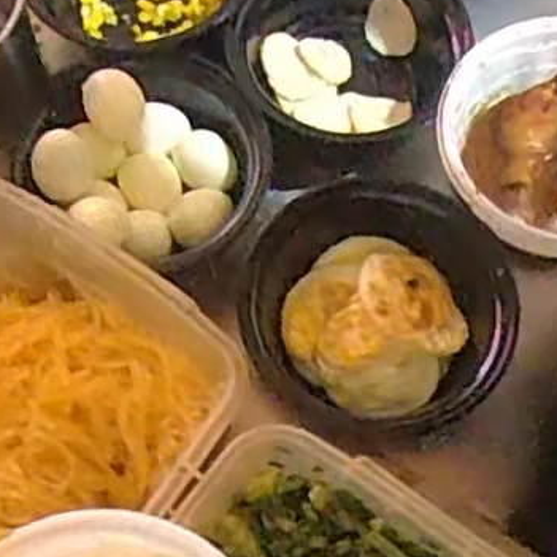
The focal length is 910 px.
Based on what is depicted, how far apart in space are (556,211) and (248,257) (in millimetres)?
213

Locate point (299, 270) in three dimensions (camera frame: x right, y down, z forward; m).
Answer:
(0.014, -0.005, 0.605)

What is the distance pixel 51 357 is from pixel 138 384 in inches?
2.00

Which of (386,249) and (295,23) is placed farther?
(295,23)

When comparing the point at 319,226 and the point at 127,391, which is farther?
the point at 319,226

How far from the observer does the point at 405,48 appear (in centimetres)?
69.4

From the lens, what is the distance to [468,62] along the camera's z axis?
0.61 metres

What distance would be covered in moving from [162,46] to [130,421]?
0.871 ft

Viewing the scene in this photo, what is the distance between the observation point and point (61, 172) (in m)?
0.61

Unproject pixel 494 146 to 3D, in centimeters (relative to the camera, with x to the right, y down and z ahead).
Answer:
(15.0, -9.1, 62.8)

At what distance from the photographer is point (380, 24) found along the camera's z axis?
2.261 ft

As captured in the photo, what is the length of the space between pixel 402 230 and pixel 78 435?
24.9 centimetres

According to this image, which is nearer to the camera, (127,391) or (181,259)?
(127,391)

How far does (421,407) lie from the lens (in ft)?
1.86

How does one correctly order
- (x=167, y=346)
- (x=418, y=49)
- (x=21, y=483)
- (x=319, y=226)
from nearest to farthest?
(x=21, y=483), (x=167, y=346), (x=319, y=226), (x=418, y=49)

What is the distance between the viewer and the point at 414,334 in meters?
0.56

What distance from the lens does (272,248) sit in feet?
1.94

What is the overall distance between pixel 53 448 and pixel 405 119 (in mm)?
326

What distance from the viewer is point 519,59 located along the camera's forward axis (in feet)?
2.06

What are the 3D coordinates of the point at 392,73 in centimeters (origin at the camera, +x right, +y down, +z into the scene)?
(8.7, -15.5, 69.2)

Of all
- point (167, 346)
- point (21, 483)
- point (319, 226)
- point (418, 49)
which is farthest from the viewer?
point (418, 49)

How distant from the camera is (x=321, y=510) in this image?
0.48 m

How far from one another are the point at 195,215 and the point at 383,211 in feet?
0.41
